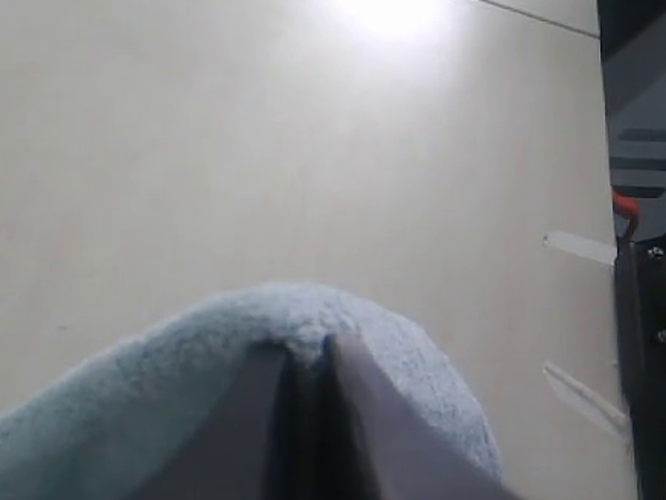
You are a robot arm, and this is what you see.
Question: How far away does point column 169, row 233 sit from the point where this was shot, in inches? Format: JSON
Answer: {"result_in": 18.7}

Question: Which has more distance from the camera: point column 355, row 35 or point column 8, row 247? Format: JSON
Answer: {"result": "point column 355, row 35"}

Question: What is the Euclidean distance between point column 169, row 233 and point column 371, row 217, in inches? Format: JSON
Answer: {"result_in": 5.6}

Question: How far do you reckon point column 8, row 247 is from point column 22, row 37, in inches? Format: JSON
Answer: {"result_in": 7.9}

